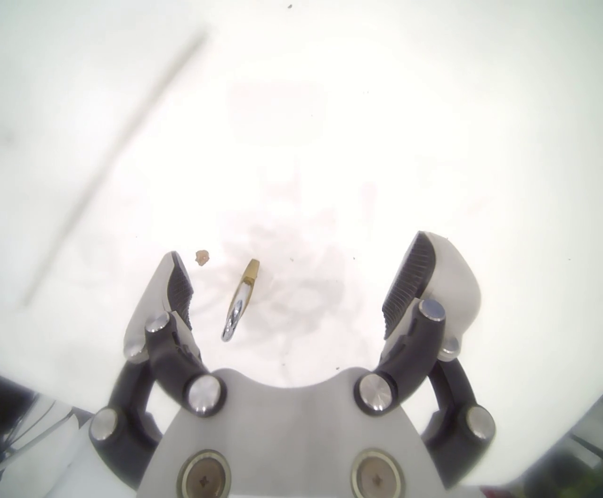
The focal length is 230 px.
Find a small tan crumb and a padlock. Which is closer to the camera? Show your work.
Small tan crumb: at (202, 257), depth ≈ 18.8 cm
Padlock: at (240, 299), depth ≈ 14.5 cm
Depths: 14.5 < 18.8
Closer to the camera: padlock
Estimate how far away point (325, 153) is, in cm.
16.6
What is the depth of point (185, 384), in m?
0.06
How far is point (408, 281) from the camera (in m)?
0.09
